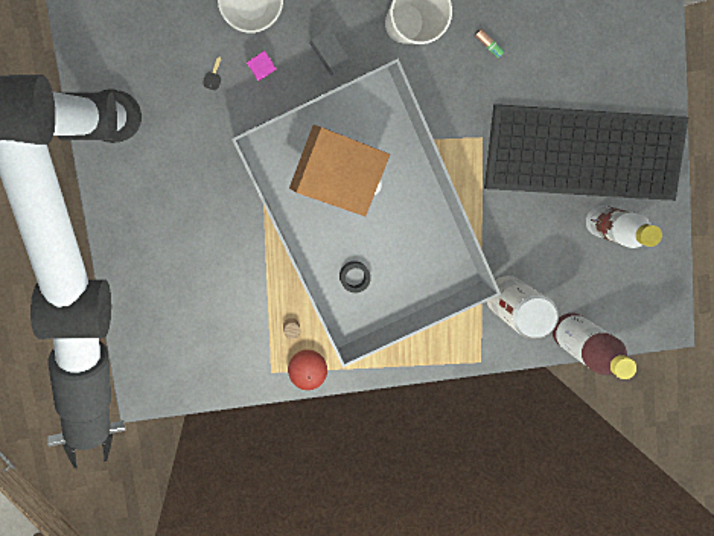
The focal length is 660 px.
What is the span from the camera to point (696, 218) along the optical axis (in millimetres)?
2012

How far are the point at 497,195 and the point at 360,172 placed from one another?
0.250m

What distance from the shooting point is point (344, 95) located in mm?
987

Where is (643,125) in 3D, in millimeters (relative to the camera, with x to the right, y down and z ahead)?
(433, -219, 1052)

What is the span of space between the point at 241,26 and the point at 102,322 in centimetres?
50.9

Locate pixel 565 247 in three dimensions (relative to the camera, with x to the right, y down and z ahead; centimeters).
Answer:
(32.8, -3.5, 109.8)

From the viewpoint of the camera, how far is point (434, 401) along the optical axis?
1.715 m

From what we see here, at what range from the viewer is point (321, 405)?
5.705ft

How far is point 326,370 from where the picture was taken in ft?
3.420

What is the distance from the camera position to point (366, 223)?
1037mm

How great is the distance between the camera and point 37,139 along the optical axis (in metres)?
0.521

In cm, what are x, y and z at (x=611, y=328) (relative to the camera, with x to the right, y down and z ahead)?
(40.9, 9.6, 114.1)

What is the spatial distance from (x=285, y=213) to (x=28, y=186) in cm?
50.4

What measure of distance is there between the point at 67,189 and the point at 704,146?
1.790m

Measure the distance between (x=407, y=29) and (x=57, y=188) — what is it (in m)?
0.609

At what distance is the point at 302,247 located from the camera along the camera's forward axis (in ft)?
3.384

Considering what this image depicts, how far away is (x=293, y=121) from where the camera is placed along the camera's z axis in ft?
3.230
